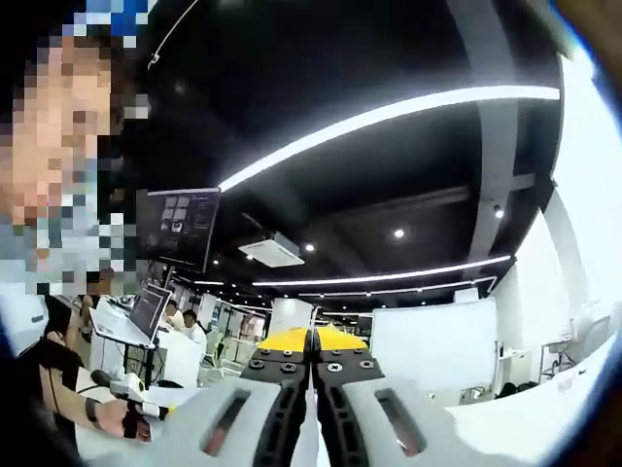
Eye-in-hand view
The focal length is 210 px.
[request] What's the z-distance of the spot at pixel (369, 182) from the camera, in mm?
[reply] 2510 millimetres
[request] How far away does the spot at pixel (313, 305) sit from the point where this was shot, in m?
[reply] 5.553 metres
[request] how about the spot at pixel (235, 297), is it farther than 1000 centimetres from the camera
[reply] no
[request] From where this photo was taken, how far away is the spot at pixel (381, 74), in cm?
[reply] 137.0 centimetres
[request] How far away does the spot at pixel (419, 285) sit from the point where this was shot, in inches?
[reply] 183.4 inches
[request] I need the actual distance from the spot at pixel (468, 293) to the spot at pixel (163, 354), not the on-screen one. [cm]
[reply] 641.1 centimetres
